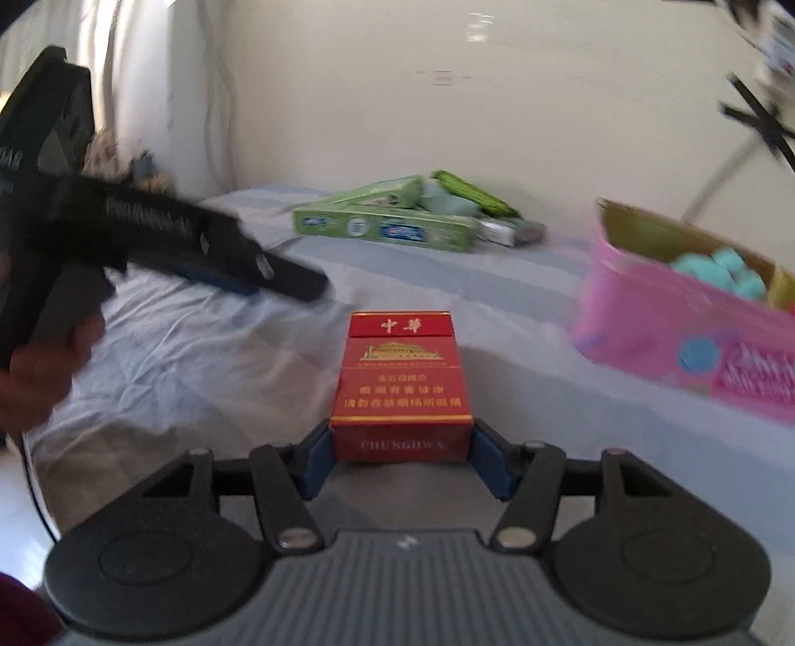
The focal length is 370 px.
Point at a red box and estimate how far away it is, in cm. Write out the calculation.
Pixel: (401, 404)
Opposite edges: (338, 387), (465, 386)
Size in pixels = √((465 − 338)² + (387 − 386)²) = 127 px
Actual size ≈ 4.6 cm
Distance = focal length × actual size / size in pixels = 370 × 4.6 / 127 = 13.4 cm
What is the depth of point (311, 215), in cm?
36.5
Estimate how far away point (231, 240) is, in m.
0.109
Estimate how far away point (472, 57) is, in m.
0.400
